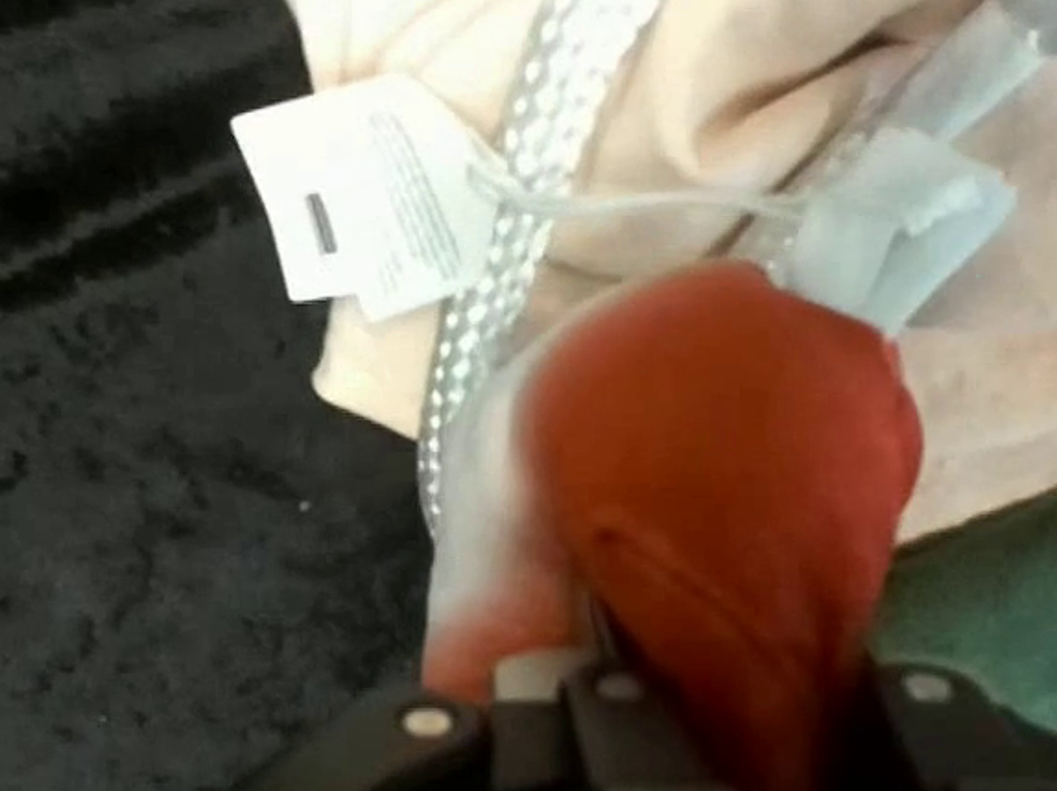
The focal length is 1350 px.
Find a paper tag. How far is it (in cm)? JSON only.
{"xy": [369, 207], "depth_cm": 21.8}
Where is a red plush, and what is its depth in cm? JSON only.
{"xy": [731, 458], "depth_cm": 13.6}
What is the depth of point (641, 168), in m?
0.195
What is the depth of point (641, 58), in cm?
18.7
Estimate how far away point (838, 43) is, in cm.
18.7
